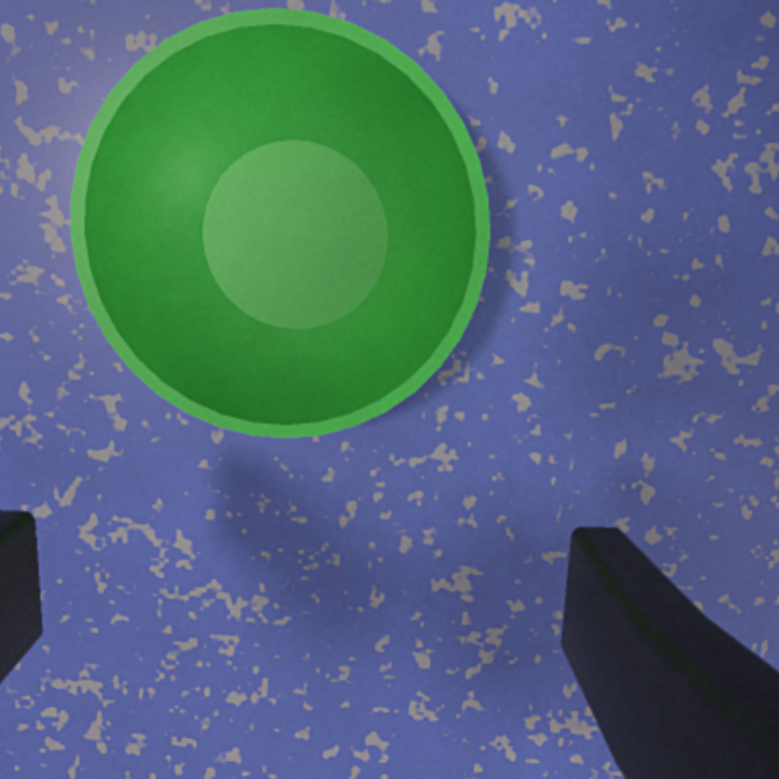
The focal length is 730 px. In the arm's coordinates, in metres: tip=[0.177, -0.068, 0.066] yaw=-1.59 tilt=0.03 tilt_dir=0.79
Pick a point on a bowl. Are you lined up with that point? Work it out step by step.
Bowl: at (279, 223)
Spot straight below the gripper: (335, 459)
Gap right in the picture ≈ -0.015 m
Gap up in the picture ≈ 0.062 m
Picture right, in the arm's axes = (cos(yaw), sin(yaw)) = (cos(-1.59), sin(-1.59)) = (-0.019, -1.000)
Picture up, in the arm's axes = (-sin(yaw), cos(yaw)) = (1.000, -0.019)
Move = gap right × picture right + gap up × picture up = -0.015 × (-0.019, -1.000) + 0.062 × (1.000, -0.019) = (0.062, 0.014) m
New position = tip + move = (0.177, -0.068) + (0.062, 0.014) = (0.239, -0.054) m
Distance to move = √(0.062² + 0.014²) = 0.064 m
Lined up (within 0.02 m)? 0.064 ≥ 0.02, so no
